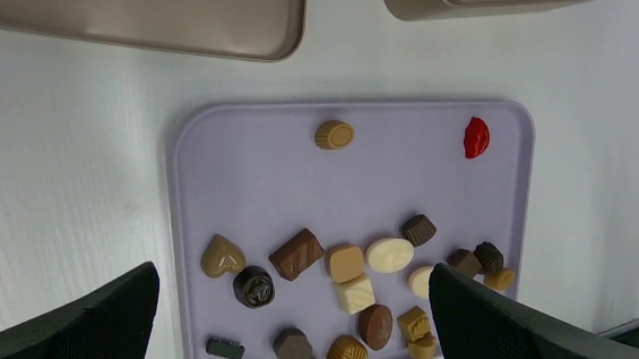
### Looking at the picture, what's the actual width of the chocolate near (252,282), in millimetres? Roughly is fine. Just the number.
27

